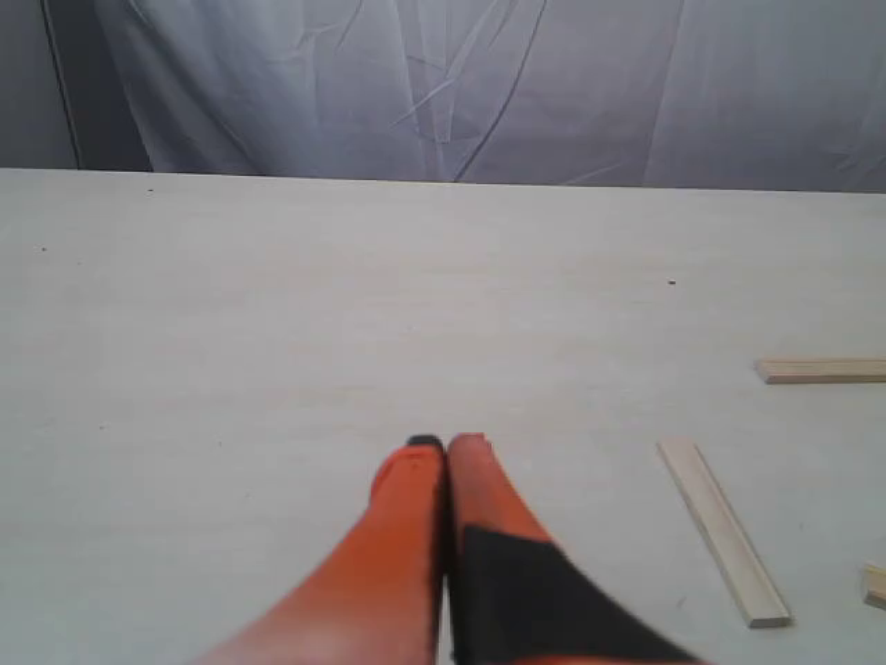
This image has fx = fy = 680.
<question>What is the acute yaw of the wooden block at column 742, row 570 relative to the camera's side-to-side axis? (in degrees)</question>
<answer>84 deg</answer>
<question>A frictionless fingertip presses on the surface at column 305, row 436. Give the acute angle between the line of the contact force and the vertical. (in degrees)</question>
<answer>0 deg</answer>
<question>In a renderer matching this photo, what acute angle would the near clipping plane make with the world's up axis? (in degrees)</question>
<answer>35 deg</answer>
